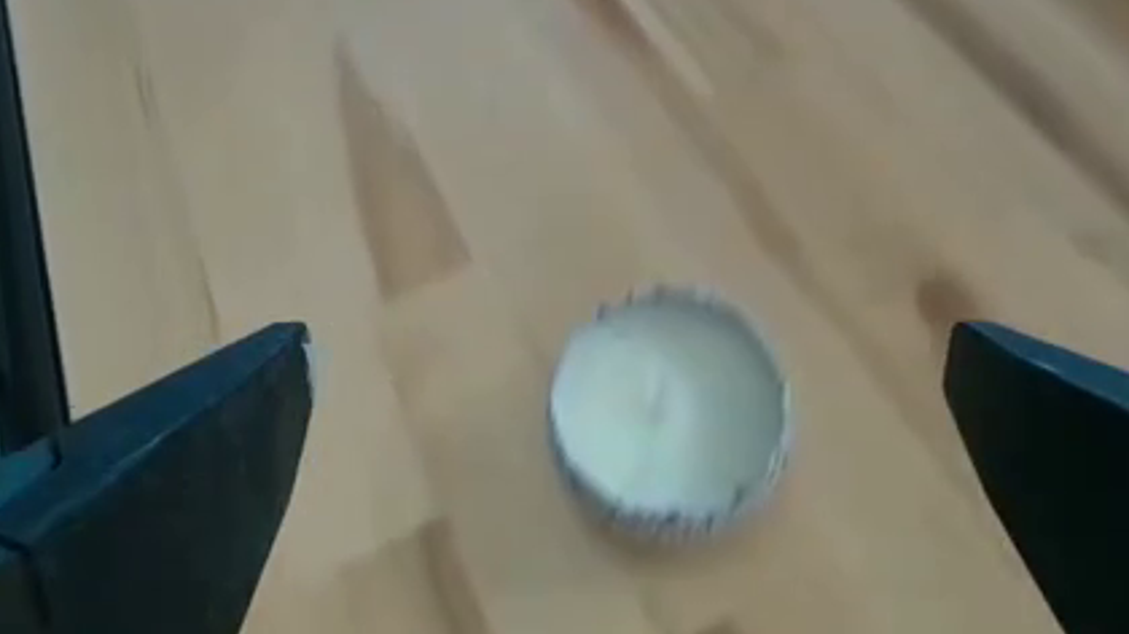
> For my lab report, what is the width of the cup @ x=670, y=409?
About 6.1 centimeters.
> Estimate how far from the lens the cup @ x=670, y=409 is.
Around 22.0 centimeters.
